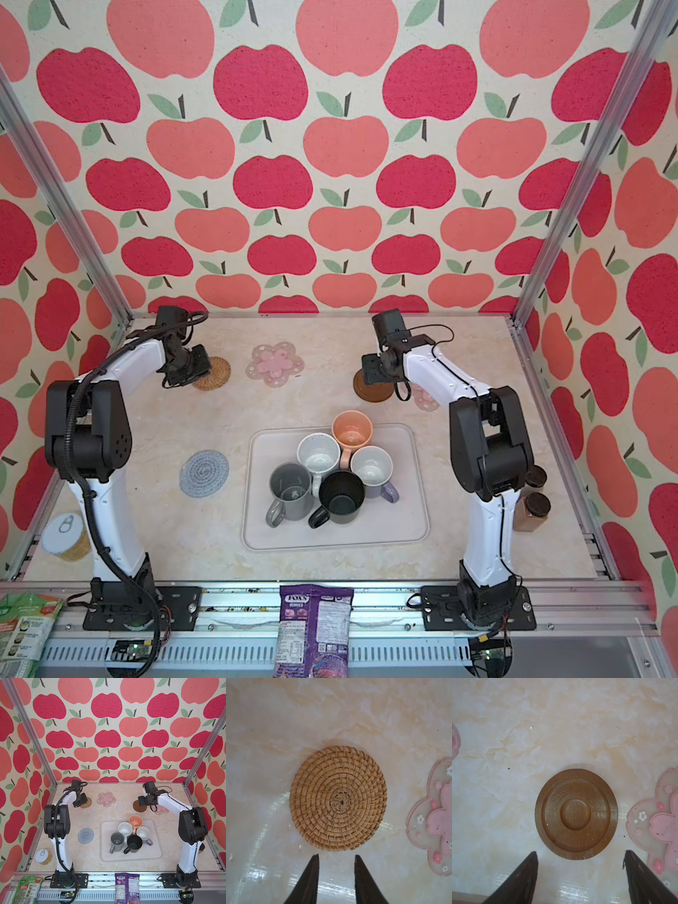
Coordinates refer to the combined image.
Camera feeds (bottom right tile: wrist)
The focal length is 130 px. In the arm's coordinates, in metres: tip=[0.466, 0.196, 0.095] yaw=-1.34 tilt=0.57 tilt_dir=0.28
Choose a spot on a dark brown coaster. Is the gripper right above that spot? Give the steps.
Dark brown coaster: pixel (575, 813)
Spot straight below the gripper: (582, 836)
Error right in the image ≈ -0.009 m
Error up in the image ≈ 0.027 m
Image right, in the arm's axes = (cos(yaw), sin(yaw)) = (cos(-1.34), sin(-1.34)) = (0.229, -0.973)
Image up, in the arm's axes = (-sin(yaw), cos(yaw)) = (0.973, 0.229)
Move = error right * image right + error up * image up = -0.009 * (0.229, -0.973) + 0.027 * (0.973, 0.229) = (0.024, 0.015) m
Target = tip + move = (0.466, 0.196) + (0.024, 0.015) = (0.490, 0.211) m
Length of the move = sqrt(0.024^2 + 0.015^2) = 0.028 m
Lined up (within 0.02 m)? 0.028 >= 0.02, so no
